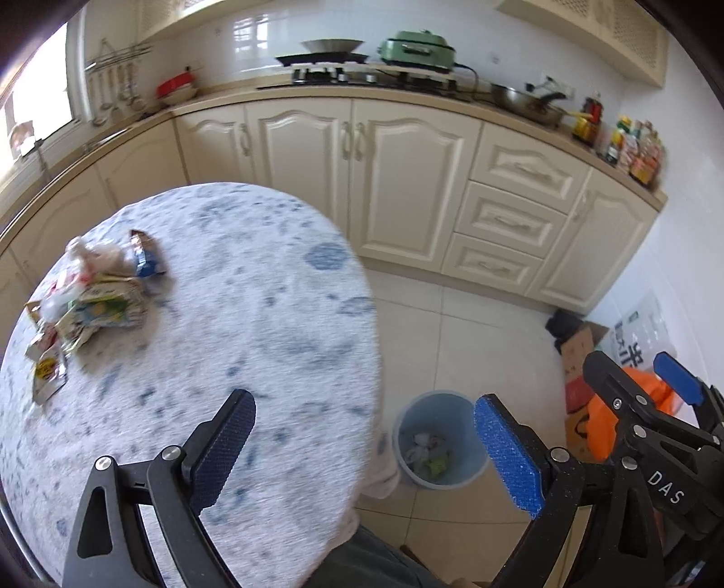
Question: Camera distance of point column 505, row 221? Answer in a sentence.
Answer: From the viewpoint of this photo, point column 505, row 221 is 0.861 m away.

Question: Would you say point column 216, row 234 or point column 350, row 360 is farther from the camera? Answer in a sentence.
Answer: When point column 216, row 234 and point column 350, row 360 are compared by camera distance, the farther is point column 216, row 234.

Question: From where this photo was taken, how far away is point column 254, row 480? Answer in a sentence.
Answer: Along the camera's viewing axis, point column 254, row 480 is 0.138 m out.

